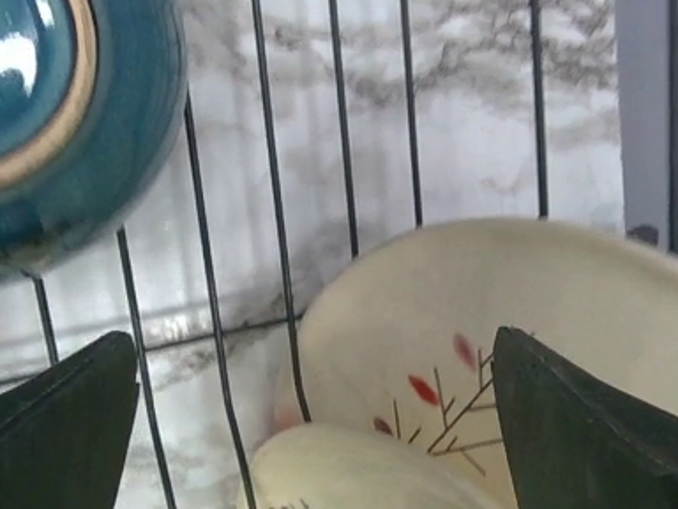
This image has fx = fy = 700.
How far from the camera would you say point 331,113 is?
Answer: Estimated at 26.0 cm.
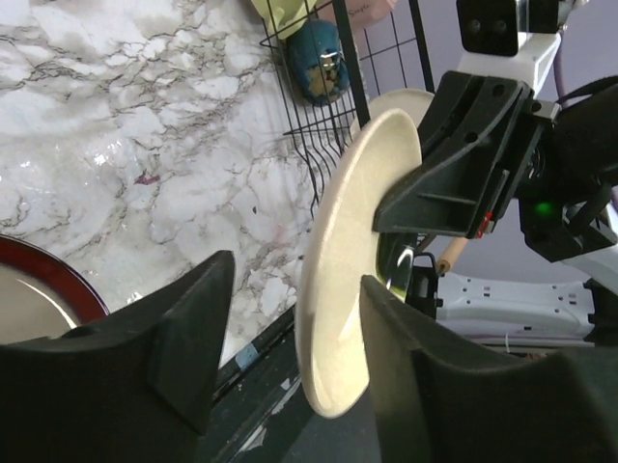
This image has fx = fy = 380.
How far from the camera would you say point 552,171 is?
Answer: Estimated at 30.0 cm.
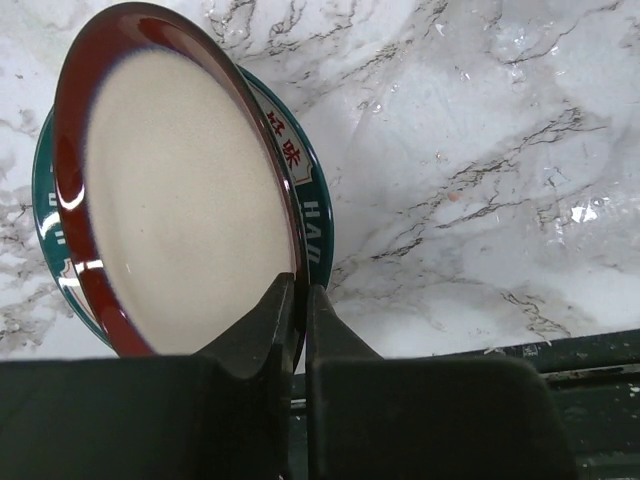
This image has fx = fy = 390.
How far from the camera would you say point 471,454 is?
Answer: Estimated at 3.3 cm.
